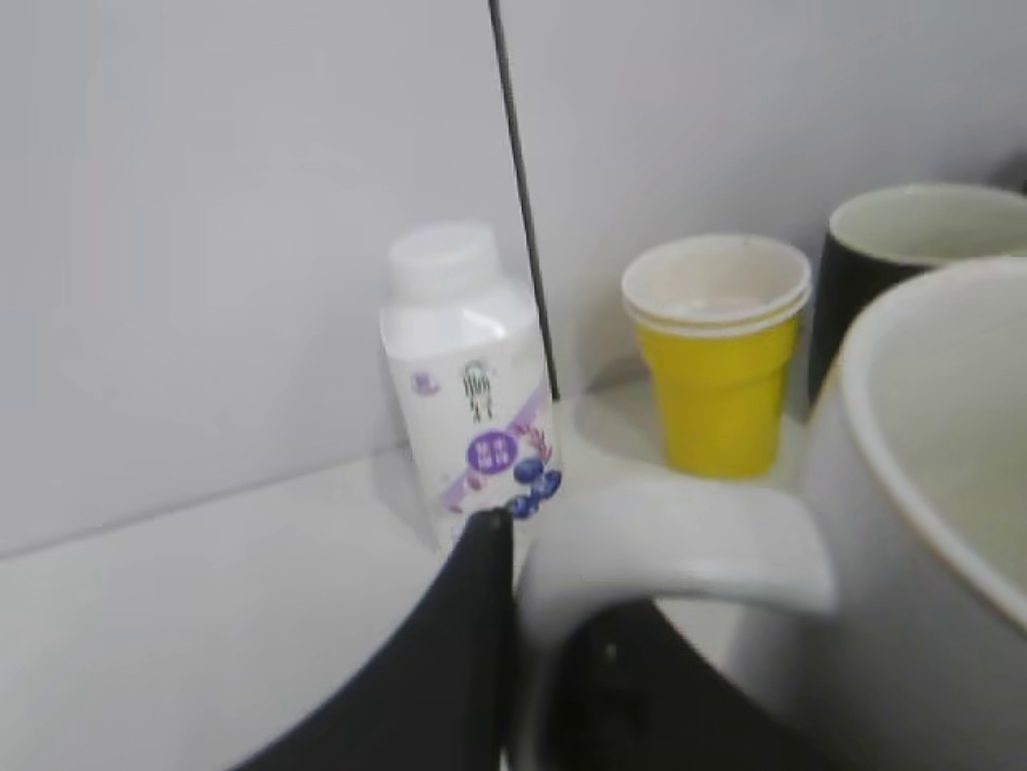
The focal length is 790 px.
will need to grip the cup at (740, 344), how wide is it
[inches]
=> 2.3in.
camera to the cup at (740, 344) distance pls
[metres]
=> 0.289m.
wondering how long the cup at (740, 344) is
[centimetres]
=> 10.3cm.
